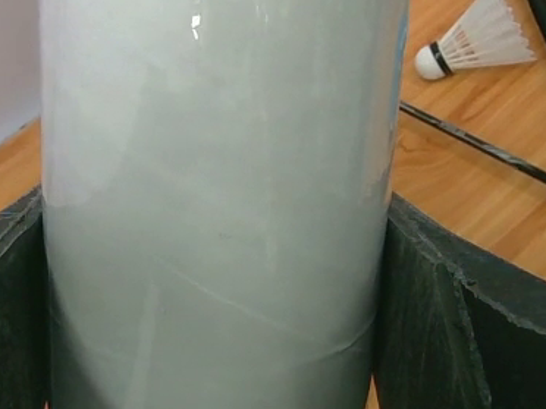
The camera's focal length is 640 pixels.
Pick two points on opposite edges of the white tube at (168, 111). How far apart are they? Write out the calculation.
True size ≈ 5.5 cm
Edges: (43, 111), (397, 111)
Size in the image = 397 - 43 = 354 px
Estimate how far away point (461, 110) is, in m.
0.452
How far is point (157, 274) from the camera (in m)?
0.091
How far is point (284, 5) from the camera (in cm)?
8.3
